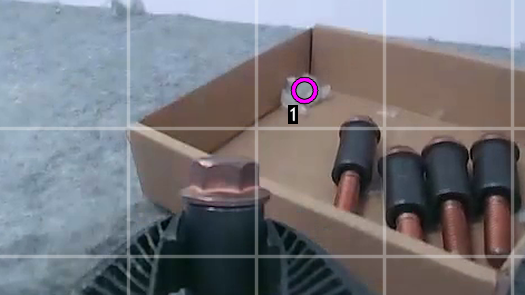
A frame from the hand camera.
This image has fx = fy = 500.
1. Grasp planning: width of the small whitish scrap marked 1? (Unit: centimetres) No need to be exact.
2 cm.
